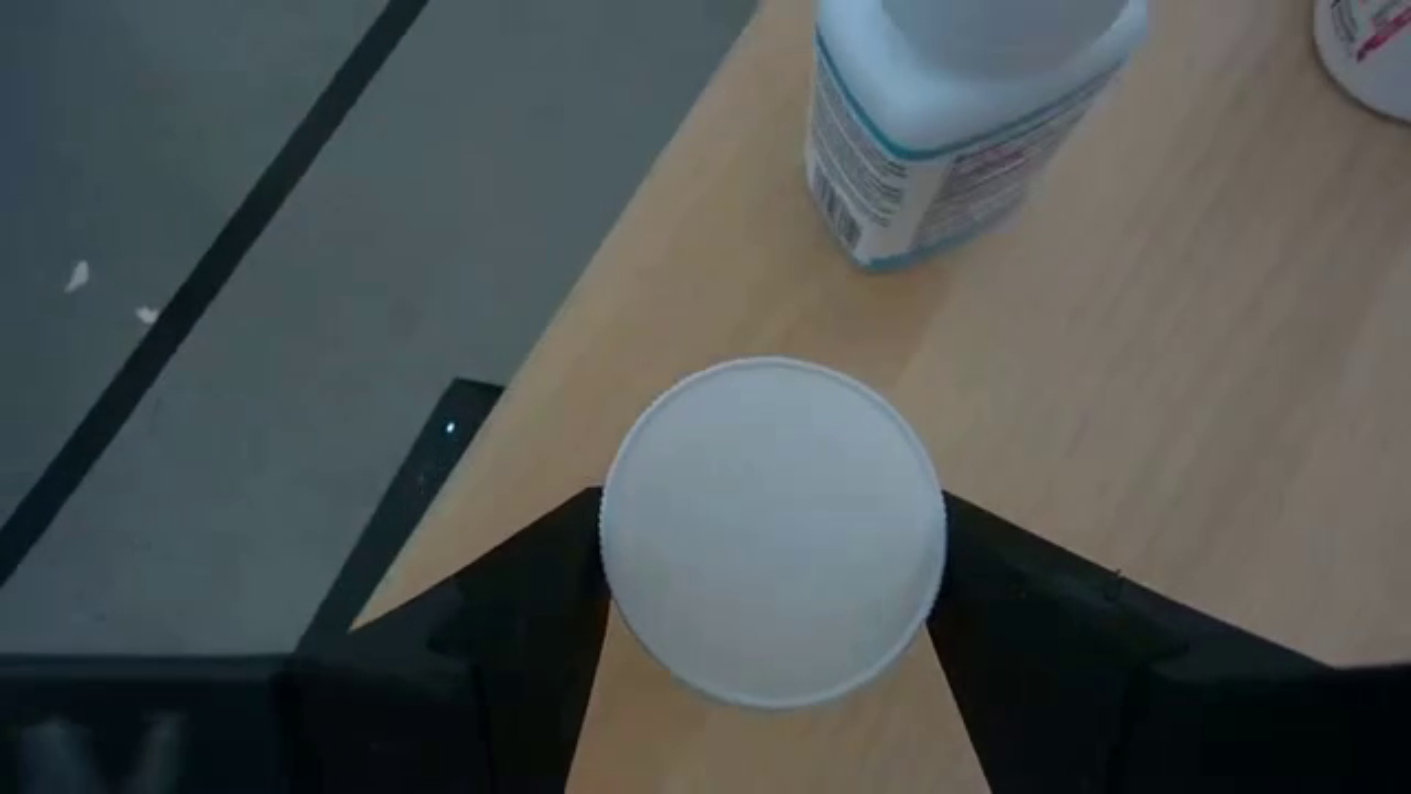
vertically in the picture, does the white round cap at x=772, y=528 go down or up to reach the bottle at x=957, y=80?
up
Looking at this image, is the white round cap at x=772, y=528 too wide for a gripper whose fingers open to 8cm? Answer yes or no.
no
